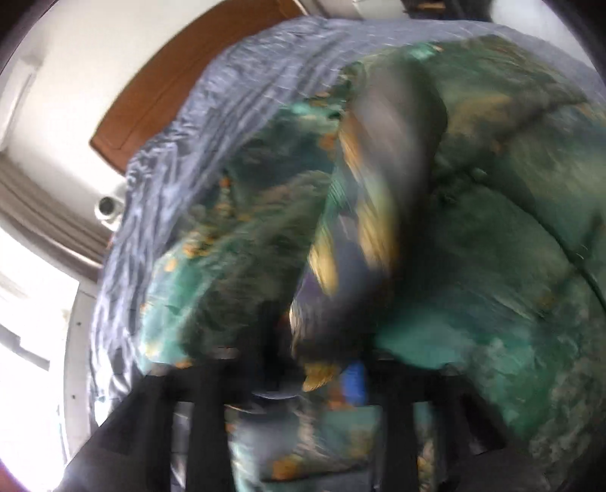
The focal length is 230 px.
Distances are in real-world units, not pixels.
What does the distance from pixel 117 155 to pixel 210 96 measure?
0.906 meters

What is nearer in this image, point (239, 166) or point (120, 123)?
point (239, 166)

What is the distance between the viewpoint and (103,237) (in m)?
1.590

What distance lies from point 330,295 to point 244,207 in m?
0.164

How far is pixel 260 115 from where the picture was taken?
1.381ft

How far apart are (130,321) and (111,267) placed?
407mm

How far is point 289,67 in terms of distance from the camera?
57.5 centimetres

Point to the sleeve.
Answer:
(364, 212)

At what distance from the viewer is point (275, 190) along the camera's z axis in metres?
0.209

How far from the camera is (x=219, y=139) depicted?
0.498 m

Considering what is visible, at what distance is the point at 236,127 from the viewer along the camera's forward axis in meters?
0.460

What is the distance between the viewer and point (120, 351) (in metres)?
0.299

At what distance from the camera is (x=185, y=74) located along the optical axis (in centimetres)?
103.5

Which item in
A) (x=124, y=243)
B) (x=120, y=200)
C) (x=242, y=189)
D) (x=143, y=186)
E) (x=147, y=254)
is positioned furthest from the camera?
(x=120, y=200)

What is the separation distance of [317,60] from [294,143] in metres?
0.458

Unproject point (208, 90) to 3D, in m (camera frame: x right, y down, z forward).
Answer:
(-0.504, -0.870, 0.976)

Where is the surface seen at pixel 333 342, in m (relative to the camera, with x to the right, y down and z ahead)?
(0.012, 0.033, 0.080)

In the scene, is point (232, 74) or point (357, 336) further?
point (232, 74)
